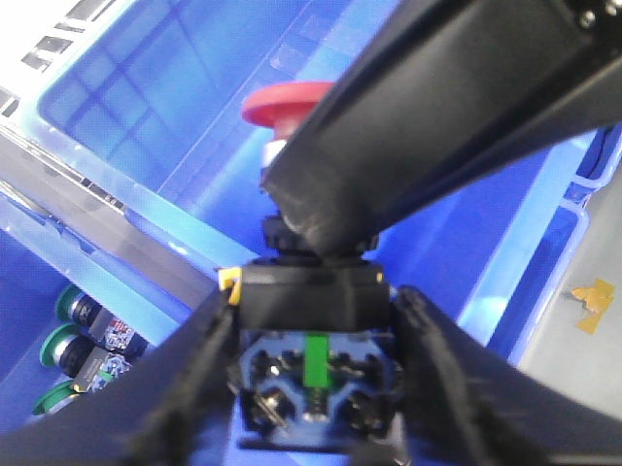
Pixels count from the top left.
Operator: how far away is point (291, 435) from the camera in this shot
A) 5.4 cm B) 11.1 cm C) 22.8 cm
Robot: B)
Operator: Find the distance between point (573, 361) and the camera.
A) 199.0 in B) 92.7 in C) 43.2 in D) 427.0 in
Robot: C)
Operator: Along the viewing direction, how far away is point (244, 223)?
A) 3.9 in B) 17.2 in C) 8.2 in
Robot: B)
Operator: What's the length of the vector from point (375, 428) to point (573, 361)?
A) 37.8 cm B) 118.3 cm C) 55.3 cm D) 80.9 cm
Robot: B)
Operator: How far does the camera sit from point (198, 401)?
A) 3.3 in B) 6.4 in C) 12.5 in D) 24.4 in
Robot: A)
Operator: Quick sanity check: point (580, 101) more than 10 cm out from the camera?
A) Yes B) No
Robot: B)
